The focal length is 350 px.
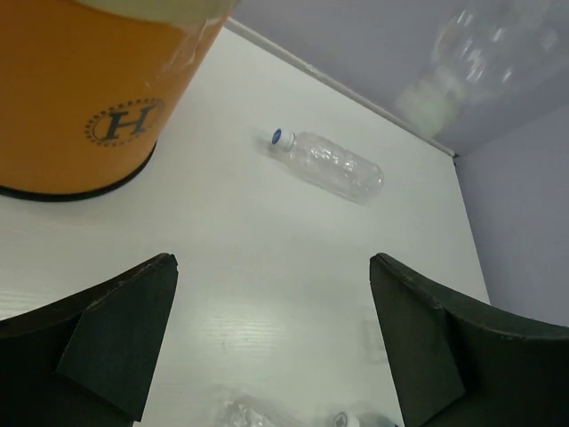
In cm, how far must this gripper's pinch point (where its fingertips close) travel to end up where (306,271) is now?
35.4

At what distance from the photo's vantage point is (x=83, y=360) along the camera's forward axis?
3.20 inches

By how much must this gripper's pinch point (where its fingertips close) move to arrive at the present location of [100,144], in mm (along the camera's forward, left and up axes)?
(123, 142, 75)

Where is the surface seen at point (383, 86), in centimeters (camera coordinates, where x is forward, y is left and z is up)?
(77.7, -21.7, 29.6)

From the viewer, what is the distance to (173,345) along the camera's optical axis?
0.35 metres

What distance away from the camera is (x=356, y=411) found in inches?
18.20

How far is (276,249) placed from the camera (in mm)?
479

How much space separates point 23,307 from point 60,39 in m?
0.23

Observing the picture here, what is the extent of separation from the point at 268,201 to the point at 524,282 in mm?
666

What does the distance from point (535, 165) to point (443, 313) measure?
37.46 inches

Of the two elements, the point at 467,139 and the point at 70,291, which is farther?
the point at 467,139

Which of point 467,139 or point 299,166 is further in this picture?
point 467,139

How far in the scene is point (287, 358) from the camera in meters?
0.43

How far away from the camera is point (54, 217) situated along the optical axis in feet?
1.09

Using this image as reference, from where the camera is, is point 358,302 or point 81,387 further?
point 358,302

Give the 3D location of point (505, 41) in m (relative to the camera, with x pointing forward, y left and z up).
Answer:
(0.667, -0.423, 0.343)

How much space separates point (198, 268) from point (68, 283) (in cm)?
13.0

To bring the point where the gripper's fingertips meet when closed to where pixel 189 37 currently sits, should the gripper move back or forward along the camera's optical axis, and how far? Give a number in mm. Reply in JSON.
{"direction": "forward", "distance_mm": 64}

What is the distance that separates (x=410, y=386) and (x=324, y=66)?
72.5 centimetres

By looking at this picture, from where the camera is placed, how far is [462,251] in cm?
80.3

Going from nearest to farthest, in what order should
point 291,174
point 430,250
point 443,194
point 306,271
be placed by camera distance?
point 306,271
point 291,174
point 430,250
point 443,194

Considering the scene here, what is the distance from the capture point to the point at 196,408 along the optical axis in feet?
1.13

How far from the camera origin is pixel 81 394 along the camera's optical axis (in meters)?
0.08

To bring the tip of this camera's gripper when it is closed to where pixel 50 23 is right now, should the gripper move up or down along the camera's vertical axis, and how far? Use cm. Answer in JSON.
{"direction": "up", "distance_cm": 11.2}

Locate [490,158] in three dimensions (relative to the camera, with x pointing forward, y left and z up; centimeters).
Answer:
(92.8, -54.7, 16.1)

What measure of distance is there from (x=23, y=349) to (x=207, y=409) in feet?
1.10

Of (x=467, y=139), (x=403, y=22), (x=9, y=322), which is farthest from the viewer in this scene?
(x=467, y=139)
